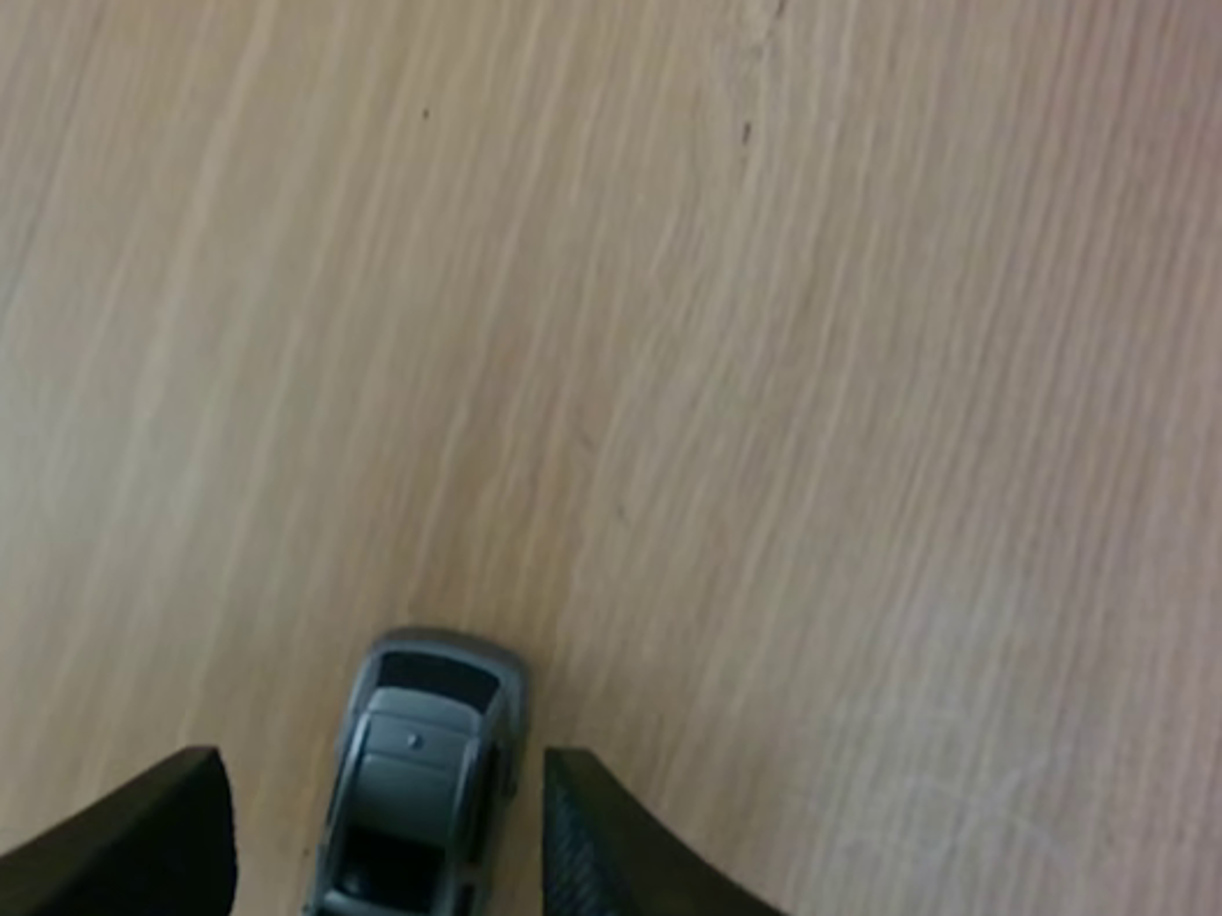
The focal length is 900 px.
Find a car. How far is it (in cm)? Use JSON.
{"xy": [432, 736], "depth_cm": 12.5}
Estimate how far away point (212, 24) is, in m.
0.155
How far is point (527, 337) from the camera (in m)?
0.146
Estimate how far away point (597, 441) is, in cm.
14.4
